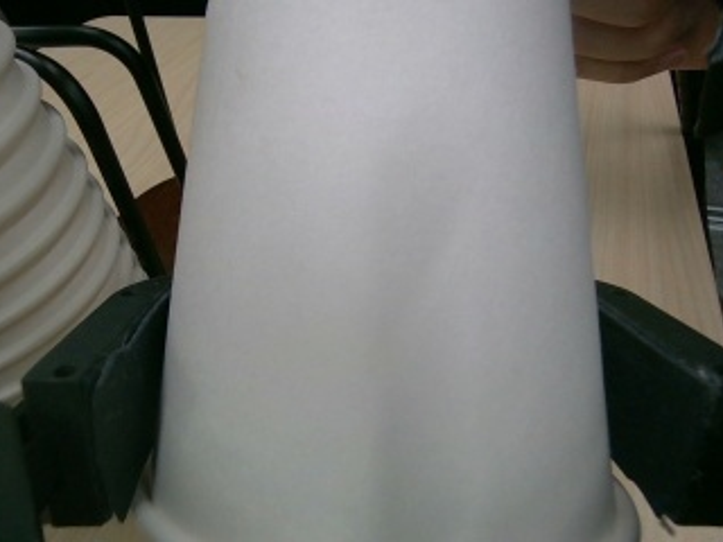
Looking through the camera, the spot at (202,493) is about 6.5 cm away.
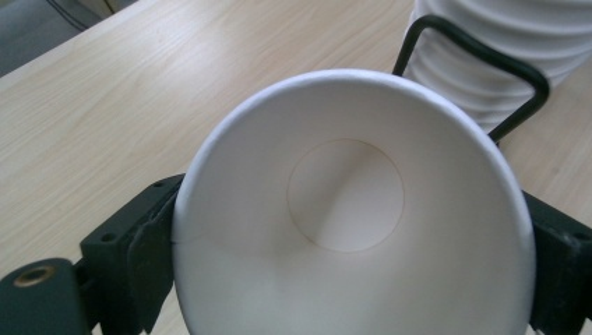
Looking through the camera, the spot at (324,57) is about 30.4 cm away.
